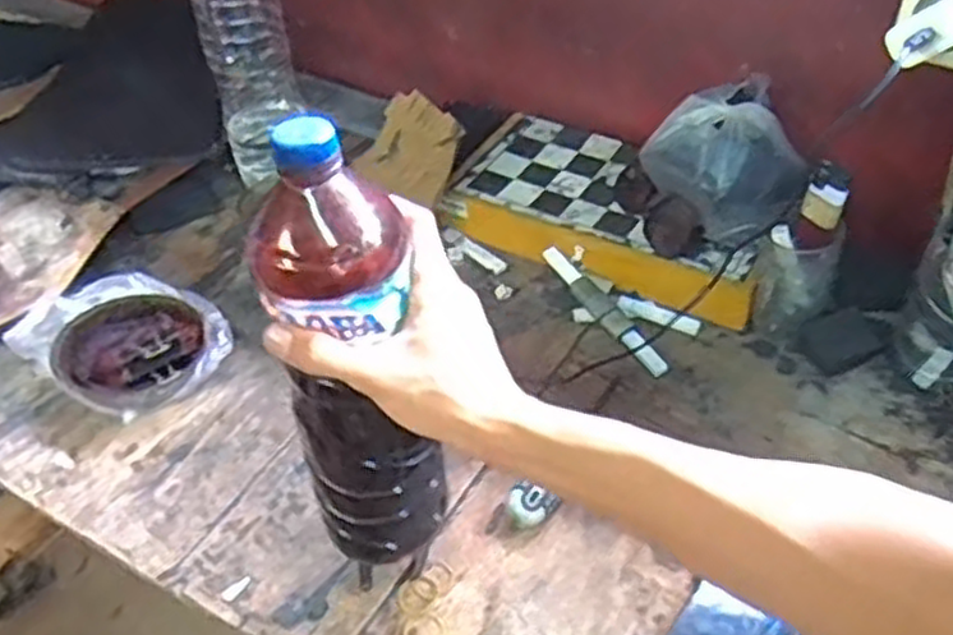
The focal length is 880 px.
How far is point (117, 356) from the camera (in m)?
0.786
